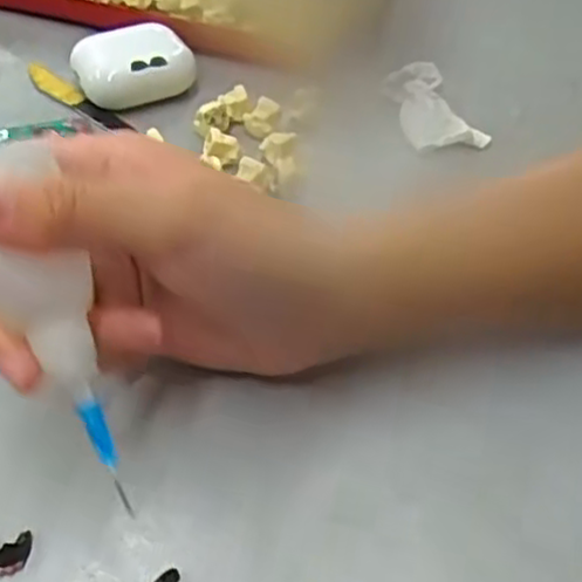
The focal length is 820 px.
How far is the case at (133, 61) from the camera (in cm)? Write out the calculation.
Endpoints: (76, 79), (193, 53)
Physical span ≈ 5.5 cm
Span in pixels = √((193 - 76)² + (79 - 53)²) = 120 px
Depth = focal length · physical span / span in pixels = 820 · 5.5 / 120 = 37.6 cm
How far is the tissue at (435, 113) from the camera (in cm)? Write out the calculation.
Endpoints: (410, 63), (477, 149)
Physical span ≈ 4.8 cm
Span in pixels = √((477 - 410)² + (149 - 63)²) = 109 px
Depth = focal length · physical span / span in pixels = 820 · 4.8 / 109 = 36.1 cm
